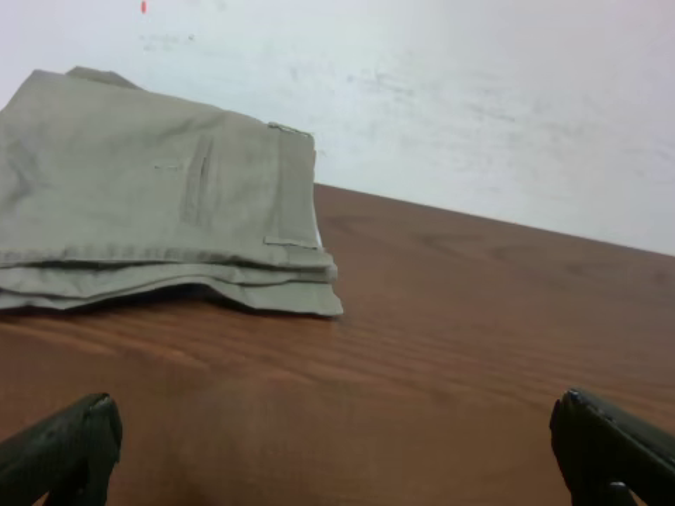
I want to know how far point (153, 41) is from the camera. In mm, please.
roughly 508 mm

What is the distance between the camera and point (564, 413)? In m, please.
roughly 0.091 m

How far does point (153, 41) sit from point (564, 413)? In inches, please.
roughly 21.9 in

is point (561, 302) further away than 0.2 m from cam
yes

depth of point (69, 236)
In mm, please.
roughly 291 mm

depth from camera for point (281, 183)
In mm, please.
roughly 423 mm

